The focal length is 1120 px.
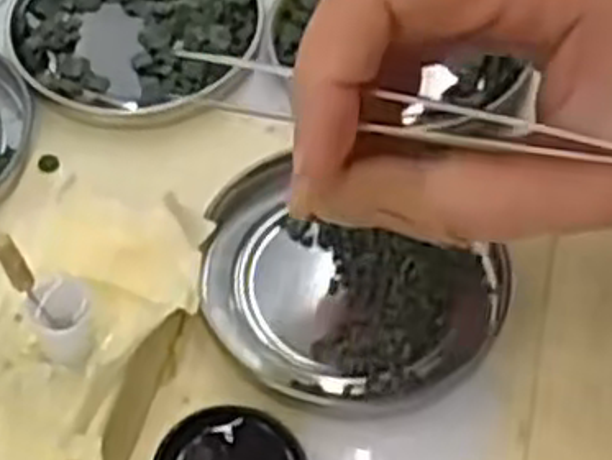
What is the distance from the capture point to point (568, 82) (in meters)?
0.231

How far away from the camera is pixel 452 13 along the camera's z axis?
0.220 m

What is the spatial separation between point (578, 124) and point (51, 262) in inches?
4.88

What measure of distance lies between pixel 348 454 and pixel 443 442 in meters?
0.023

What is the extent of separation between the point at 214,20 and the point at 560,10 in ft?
0.500

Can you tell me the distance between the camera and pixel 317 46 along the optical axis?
8.75 inches

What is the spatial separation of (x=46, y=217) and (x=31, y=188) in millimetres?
43

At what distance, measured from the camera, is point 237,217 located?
0.305 m

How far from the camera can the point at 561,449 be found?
0.276 m

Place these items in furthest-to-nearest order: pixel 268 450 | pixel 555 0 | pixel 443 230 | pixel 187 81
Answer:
pixel 187 81 > pixel 268 450 > pixel 443 230 > pixel 555 0

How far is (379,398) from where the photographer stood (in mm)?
281

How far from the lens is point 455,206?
9.41 inches

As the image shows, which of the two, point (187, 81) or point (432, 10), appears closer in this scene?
point (432, 10)

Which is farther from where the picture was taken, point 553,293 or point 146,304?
point 553,293

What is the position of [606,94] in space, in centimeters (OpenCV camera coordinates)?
(6.0, -2.7, 23.0)

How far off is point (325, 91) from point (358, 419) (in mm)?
90

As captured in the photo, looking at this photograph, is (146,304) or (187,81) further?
(187,81)

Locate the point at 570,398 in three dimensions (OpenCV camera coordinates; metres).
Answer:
(0.064, 0.041, 0.283)

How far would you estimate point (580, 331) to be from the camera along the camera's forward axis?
291 mm

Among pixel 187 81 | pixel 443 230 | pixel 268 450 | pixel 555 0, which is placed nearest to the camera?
pixel 555 0

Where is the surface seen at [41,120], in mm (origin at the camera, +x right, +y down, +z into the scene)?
(-79, -33, 329)

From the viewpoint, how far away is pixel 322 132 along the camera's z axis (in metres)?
0.230

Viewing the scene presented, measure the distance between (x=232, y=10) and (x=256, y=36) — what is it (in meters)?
0.013
